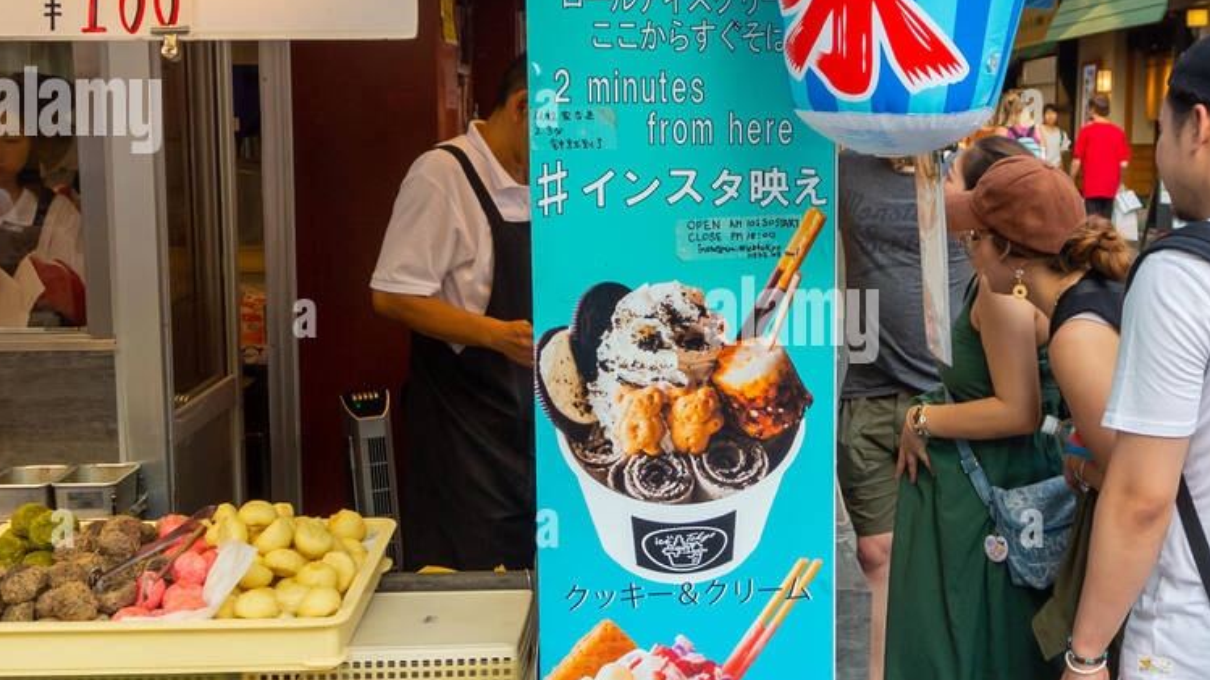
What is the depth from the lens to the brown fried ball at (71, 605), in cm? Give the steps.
Opposite edges: (35, 604), (98, 602)
Physical size parallel to the image plane ≈ 12.7 cm
Size in pixels = √((98 − 35)² + (604 − 602)²) = 63 px
Focal length ≈ 1480 px
Depth = focal length × physical size ÷ size in pixels = 1480 × 12.7 ÷ 63 = 298.3 cm
